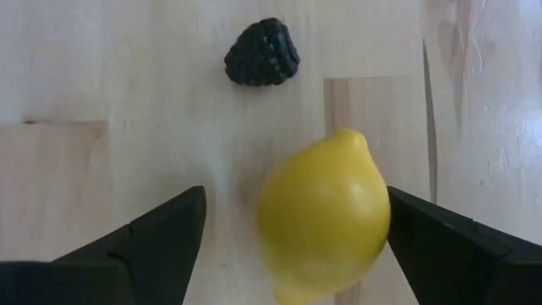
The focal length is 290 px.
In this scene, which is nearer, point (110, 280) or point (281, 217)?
point (110, 280)

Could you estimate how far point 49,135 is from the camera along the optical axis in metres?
0.12

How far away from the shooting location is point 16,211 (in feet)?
0.38

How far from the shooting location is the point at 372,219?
3.22 inches

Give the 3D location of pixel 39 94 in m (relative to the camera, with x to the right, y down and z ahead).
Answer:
(-0.094, -0.023, 0.115)

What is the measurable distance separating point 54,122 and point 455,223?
145 millimetres

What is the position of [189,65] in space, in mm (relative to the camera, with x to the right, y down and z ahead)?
(-34, -36, 118)

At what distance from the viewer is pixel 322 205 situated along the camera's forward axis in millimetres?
80

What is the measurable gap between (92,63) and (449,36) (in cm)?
15.1

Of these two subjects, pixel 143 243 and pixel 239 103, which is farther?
pixel 239 103

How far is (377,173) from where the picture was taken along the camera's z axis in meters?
0.09

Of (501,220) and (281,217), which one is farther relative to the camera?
(501,220)

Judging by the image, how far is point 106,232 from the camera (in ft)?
0.38

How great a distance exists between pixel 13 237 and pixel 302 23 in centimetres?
14.7

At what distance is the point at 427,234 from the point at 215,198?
7.7cm

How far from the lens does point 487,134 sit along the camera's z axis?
0.12m

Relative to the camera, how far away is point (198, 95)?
0.12m

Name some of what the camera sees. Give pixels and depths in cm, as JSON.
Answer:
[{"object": "yellow lemon", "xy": [323, 216], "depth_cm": 8.0}]
